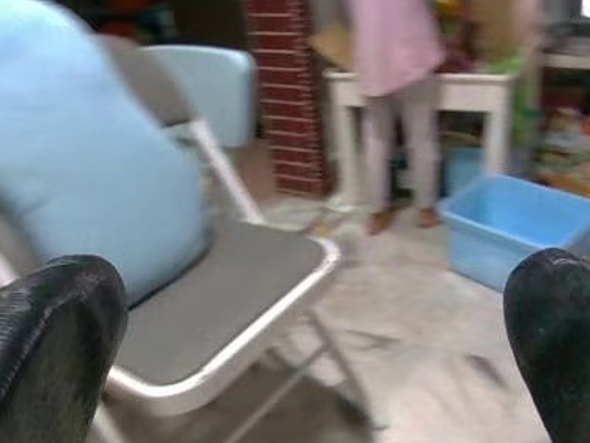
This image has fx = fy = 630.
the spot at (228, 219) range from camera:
42.2 inches.
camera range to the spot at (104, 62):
36.2 inches.
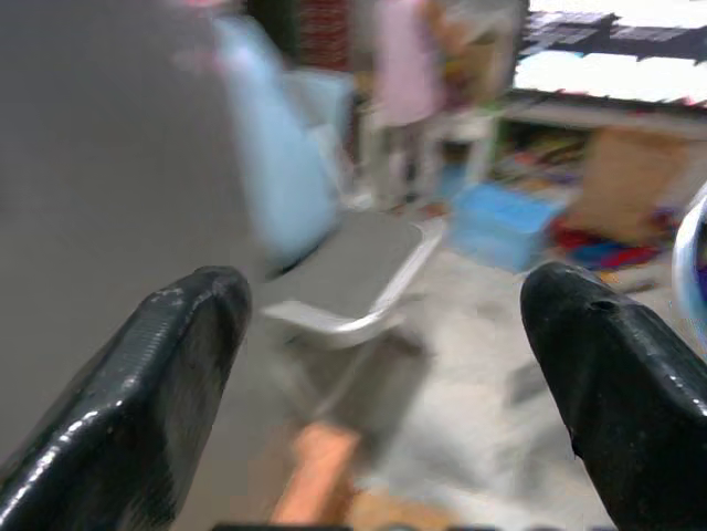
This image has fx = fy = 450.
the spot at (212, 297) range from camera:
3.2 inches.
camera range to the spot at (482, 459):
37.3 inches.
